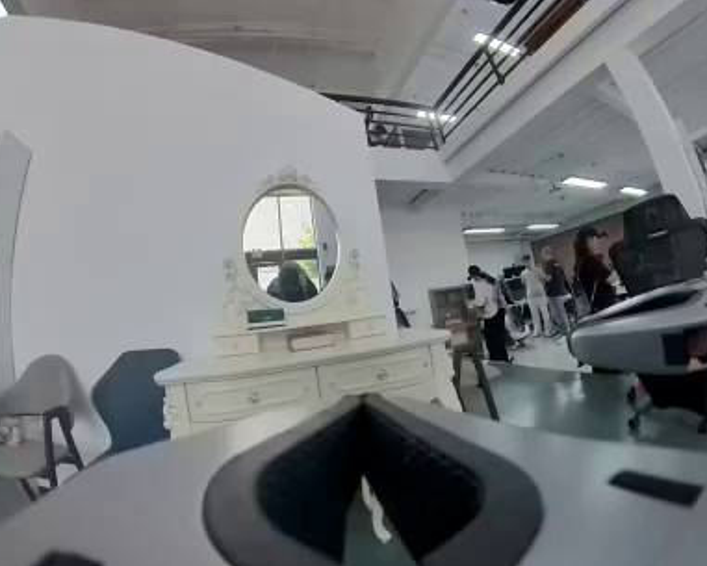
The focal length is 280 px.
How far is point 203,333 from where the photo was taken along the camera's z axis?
3.541 feet

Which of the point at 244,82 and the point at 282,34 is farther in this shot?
the point at 282,34

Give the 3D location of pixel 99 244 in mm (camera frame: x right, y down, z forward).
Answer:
(-1113, -154, 975)

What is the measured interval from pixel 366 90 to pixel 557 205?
4242 mm

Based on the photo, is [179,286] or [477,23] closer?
[179,286]

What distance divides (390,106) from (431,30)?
1217 millimetres

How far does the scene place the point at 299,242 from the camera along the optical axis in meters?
1.248

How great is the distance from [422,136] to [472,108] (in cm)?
77.7

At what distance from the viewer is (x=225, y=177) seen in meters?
1.169

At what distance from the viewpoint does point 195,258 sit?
1098 mm

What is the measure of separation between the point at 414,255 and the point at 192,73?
347.2 cm

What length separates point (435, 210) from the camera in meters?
4.284

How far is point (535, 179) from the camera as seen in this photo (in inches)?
140.88

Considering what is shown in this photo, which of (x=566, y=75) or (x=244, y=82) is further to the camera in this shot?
(x=566, y=75)

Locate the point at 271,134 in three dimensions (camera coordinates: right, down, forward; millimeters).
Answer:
(-413, -741, 1263)

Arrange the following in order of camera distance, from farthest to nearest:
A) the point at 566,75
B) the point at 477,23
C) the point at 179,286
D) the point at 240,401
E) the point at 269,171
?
the point at 477,23
the point at 566,75
the point at 269,171
the point at 179,286
the point at 240,401

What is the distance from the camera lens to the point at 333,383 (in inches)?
33.19

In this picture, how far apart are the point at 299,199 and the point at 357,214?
287 mm

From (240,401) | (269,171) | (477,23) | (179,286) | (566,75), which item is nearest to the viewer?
(240,401)

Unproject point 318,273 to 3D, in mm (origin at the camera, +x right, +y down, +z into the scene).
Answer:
(-159, -41, 1250)

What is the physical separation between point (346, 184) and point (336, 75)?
4.025 metres

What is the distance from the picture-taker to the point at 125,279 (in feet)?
3.288

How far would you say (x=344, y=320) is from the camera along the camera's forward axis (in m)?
1.152
